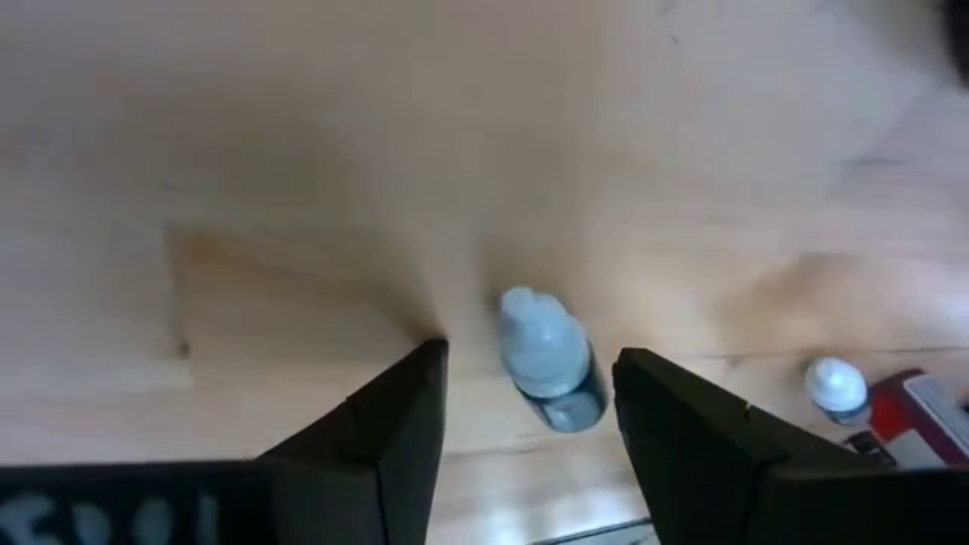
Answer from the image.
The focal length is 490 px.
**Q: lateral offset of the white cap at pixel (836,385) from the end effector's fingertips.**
0.100 m to the right

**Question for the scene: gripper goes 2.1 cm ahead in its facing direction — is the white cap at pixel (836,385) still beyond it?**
yes

